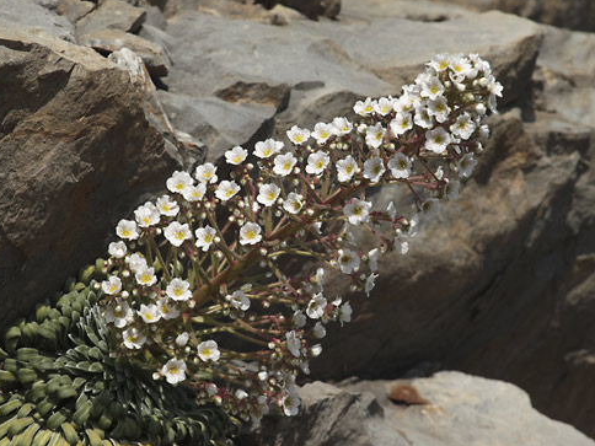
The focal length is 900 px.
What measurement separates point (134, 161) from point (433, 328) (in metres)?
3.00

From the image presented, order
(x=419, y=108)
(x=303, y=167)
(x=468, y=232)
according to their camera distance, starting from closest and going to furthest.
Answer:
(x=419, y=108) → (x=303, y=167) → (x=468, y=232)

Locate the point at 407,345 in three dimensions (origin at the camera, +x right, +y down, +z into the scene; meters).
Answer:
(0.86, 0.97, 7.09)

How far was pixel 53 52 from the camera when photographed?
486 centimetres

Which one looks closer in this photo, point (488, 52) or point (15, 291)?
point (15, 291)

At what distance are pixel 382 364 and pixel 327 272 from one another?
3.86ft

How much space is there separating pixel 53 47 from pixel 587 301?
17.6 ft

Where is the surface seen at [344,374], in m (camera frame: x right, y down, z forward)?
(0.35, 1.13, 6.71)

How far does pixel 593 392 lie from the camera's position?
8.83m

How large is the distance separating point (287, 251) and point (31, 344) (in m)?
1.50

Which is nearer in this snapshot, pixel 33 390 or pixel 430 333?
pixel 33 390

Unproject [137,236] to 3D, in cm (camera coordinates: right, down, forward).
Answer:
(-83, 7, 469)

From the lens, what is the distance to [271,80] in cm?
620

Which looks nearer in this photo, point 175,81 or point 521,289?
point 175,81

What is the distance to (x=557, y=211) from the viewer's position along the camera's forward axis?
7534 mm

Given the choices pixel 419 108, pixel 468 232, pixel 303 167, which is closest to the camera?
pixel 419 108

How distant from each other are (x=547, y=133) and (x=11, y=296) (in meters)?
4.43

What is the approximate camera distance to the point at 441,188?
4.62 m

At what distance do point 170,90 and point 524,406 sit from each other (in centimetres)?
346

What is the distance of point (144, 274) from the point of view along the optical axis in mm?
4599

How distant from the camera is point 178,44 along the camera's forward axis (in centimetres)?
659

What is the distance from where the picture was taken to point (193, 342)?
15.1 ft

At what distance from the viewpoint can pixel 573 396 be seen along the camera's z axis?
874cm
